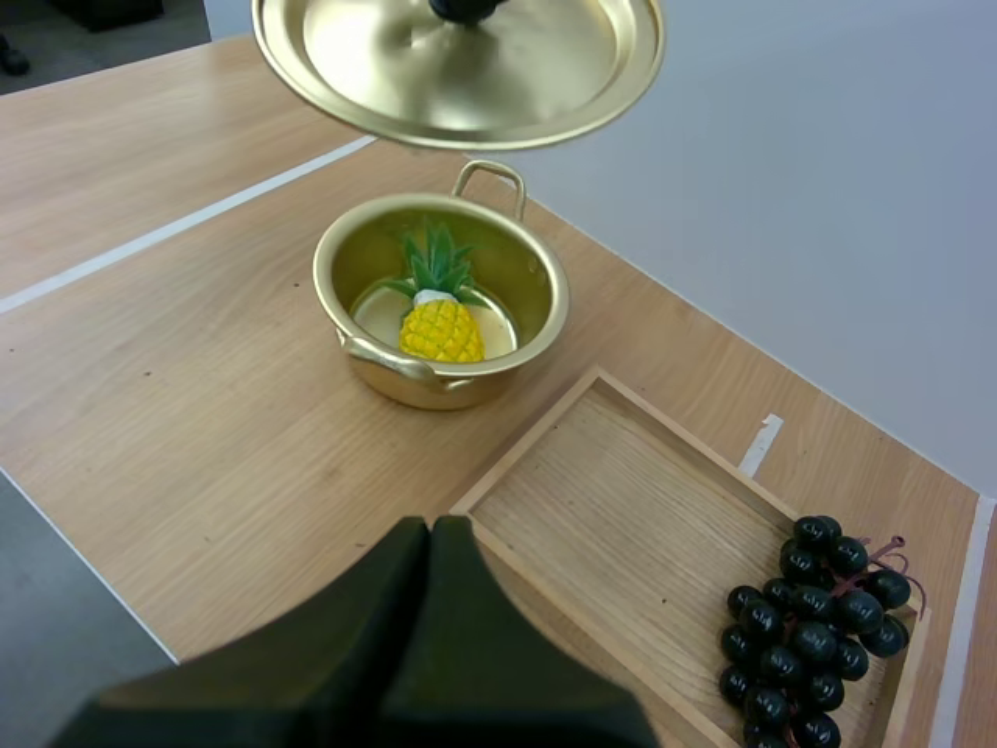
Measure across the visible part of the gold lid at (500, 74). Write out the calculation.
Real size ≈ 14.8 cm
Edges: (279, 74), (655, 74)
Size in the image = 655 − 279 = 376 px
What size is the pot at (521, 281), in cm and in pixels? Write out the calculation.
Real size ≈ 15.8 cm
Edges: (401, 195), (490, 396)
Size in the image = √((490 − 401)² + (396 − 195)²) = 220 px
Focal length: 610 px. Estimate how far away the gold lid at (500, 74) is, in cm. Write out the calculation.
Distance = focal length × real size / size in the image = 610 × 14.8 / 376 = 24.0 cm
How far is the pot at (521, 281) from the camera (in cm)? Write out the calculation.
Distance = focal length × real size / size in the image = 610 × 15.8 / 220 = 43.8 cm
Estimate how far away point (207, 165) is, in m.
0.511
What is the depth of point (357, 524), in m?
0.352
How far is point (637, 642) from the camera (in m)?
0.335
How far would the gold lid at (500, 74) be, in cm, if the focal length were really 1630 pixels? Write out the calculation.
Distance = focal length × real size / size in the image = 1630 × 14.8 / 376 = 64.2 cm
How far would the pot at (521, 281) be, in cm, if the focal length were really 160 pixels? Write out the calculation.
Distance = focal length × real size / size in the image = 160 × 15.8 / 220 = 11.5 cm
